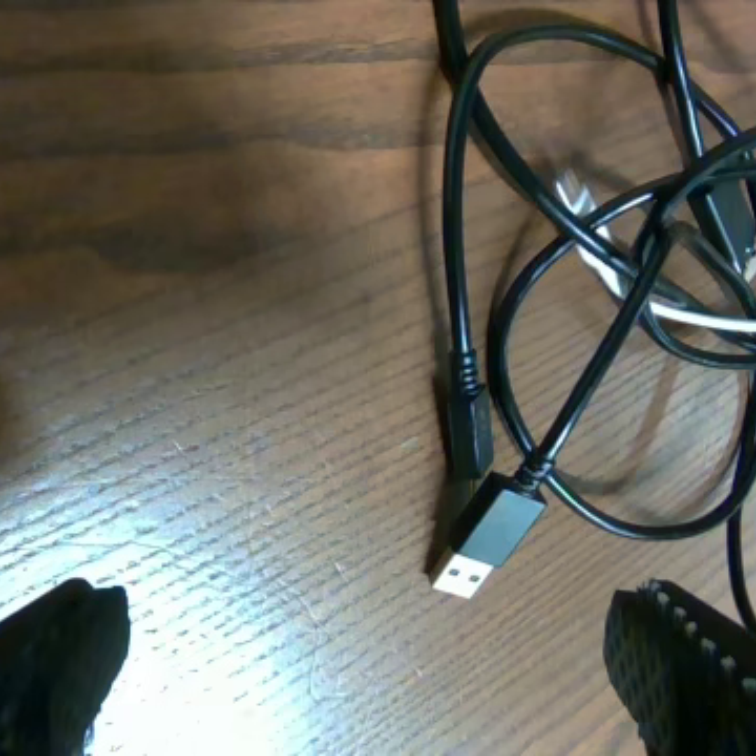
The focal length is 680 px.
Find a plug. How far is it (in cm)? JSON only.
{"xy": [505, 507], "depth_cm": 16.6}
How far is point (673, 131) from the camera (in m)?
0.200
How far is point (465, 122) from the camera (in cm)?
15.2
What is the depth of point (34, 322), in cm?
11.7
